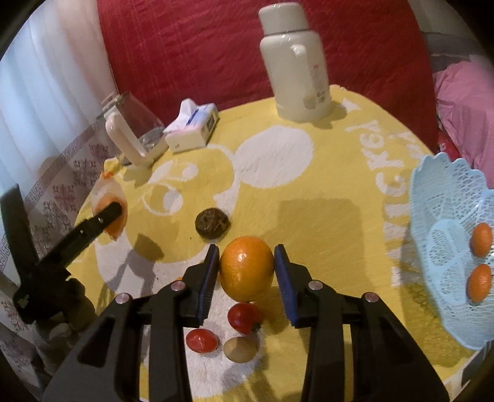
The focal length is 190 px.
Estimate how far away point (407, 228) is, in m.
0.151
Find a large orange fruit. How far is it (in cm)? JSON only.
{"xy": [246, 261], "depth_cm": 10.7}
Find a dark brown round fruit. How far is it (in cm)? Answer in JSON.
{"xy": [211, 222], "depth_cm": 22.0}
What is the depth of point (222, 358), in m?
0.132
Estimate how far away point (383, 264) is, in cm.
14.2
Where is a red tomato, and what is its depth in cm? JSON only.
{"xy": [246, 317], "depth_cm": 13.8}
